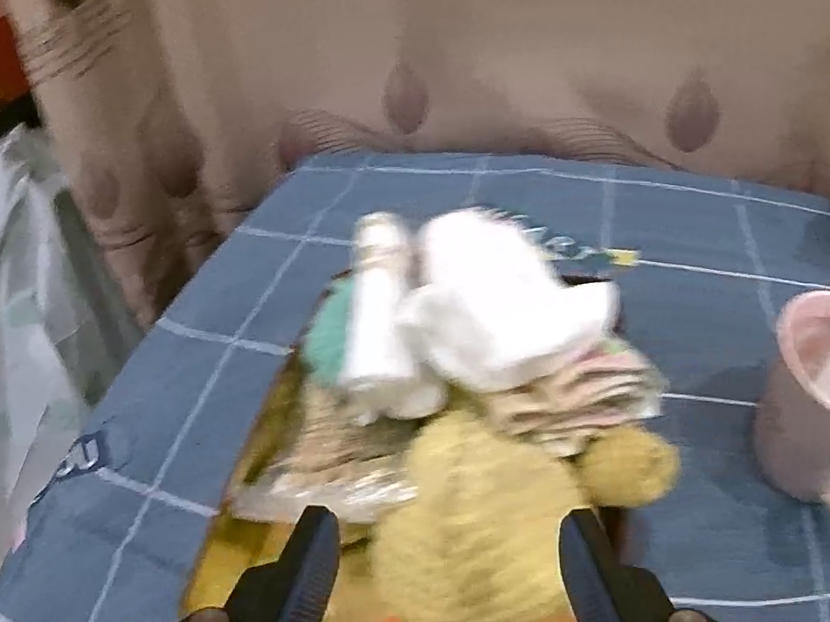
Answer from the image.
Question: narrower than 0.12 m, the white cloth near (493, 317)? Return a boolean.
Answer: true

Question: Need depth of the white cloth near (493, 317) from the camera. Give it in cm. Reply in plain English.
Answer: The z-distance from the camera to the white cloth near (493, 317) is 19.0 cm.

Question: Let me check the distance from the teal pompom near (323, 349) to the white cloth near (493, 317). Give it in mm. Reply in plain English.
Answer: Going straight from the teal pompom near (323, 349) to the white cloth near (493, 317) covers 110 mm.

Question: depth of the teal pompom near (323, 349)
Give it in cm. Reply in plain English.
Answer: Seen from the camera, the teal pompom near (323, 349) lies at a depth of 26.7 cm.

